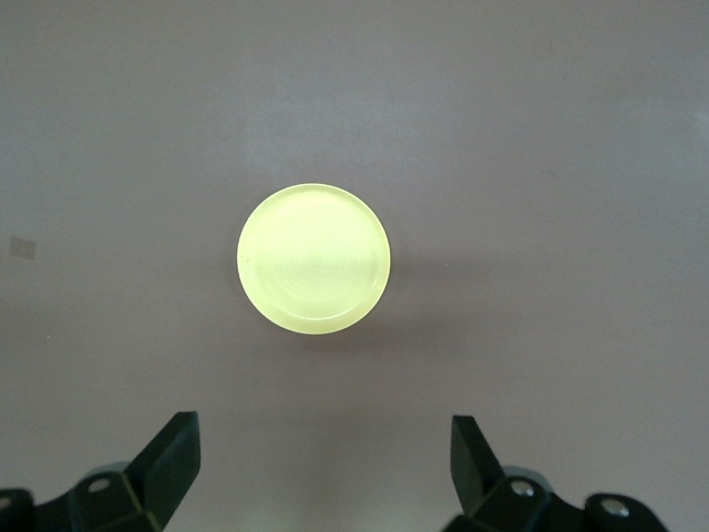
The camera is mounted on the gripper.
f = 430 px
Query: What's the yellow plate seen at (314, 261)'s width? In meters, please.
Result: The width of the yellow plate seen at (314, 261) is 0.187 meters.
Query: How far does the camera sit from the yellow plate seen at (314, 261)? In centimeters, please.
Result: From the viewpoint of this photo, the yellow plate seen at (314, 261) is 53.6 centimeters away.
